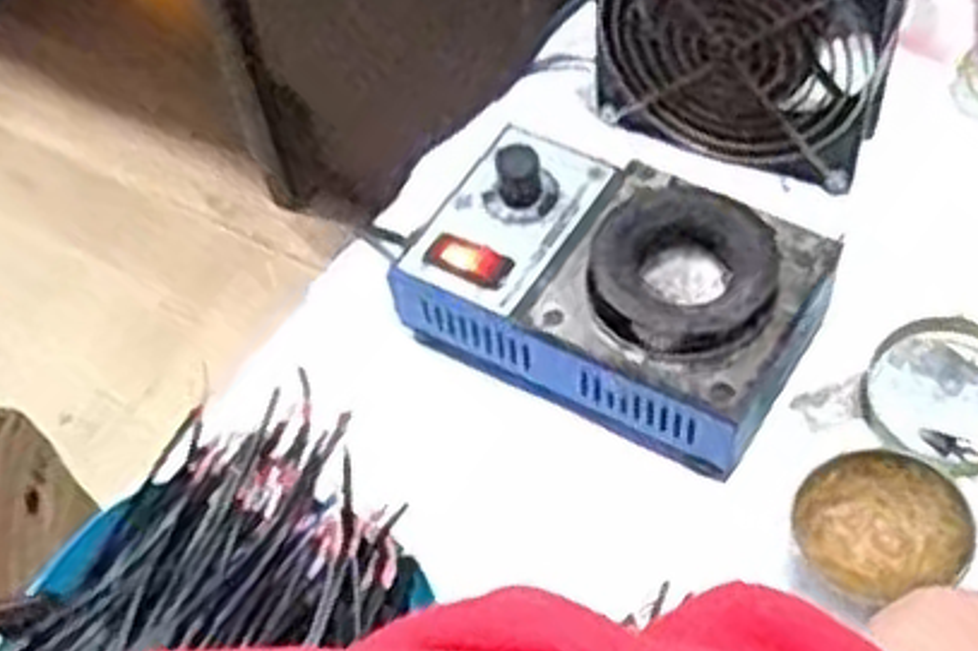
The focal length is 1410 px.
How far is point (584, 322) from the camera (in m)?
0.518
